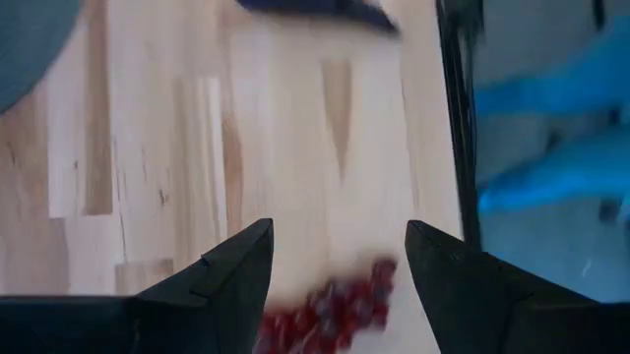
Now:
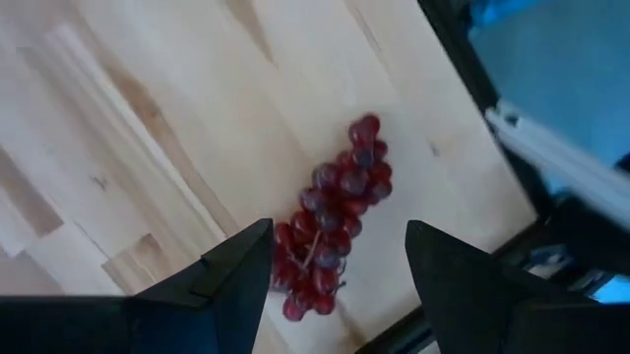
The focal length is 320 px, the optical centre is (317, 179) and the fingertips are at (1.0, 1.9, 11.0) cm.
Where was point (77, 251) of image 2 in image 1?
[104, 242]
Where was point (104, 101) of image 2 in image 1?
[207, 140]
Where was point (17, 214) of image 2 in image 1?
[82, 187]
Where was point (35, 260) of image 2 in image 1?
[66, 231]
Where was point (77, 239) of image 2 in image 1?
[111, 232]
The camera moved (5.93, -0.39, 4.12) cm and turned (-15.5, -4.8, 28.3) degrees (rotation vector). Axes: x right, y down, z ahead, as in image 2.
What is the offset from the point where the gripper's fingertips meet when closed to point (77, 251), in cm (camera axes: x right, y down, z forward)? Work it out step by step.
In image 1: (104, 242)
Lens distortion: small
With the camera's turn undone = (104, 242) rotated by (15.5, 4.8, -28.3) degrees = (179, 235)
Parallax in x = 179 - 77 = 102 px
Pixels from centre = 179 - 317 = -138 px
Depth = (focal length * move right - pixels from centre * move ahead) / parallax = (320 * 5.93 - (-138) * 4.12) / 102 = (1897.6 - (-568.56)) / 102 = 2466.16 / 102 = 24.2 cm
Right of the camera: about -18.4 cm
Down from the camera: about 5.5 cm
From the fingertips = (right, down, depth) - fingertips = (-18.4, 5.5, 24.2) - (1.0, 1.9, 11.0) = (-19.4, 3.6, 13.2) cm
If I closed now, would that point be between the fingertips? no
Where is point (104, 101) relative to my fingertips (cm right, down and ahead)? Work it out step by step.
In image 1: (207, 140)
Lens distortion: small
With the camera's turn undone = (207, 140) rotated by (15.5, 4.8, -28.3) degrees = (204, 107)
Parallax in x = 204 - 104 = 100 px
Pixels from centre = 204 - 317 = -113 px
Depth = (focal length * move right - pixels from centre * move ahead) / parallax = (320 * 5.93 - (-113) * 4.12) / 100 = (1897.6 - (-465.56)) / 100 = 2363.16 / 100 = 23.6 cm
Right of the camera: about -15.8 cm
Down from the camera: about -5.9 cm
From the fingertips = (right, down, depth) - fingertips = (-15.8, -5.9, 23.6) - (1.0, 1.9, 11.0) = (-16.8, -7.8, 12.6) cm
If I closed now, would that point be between the fingertips? no
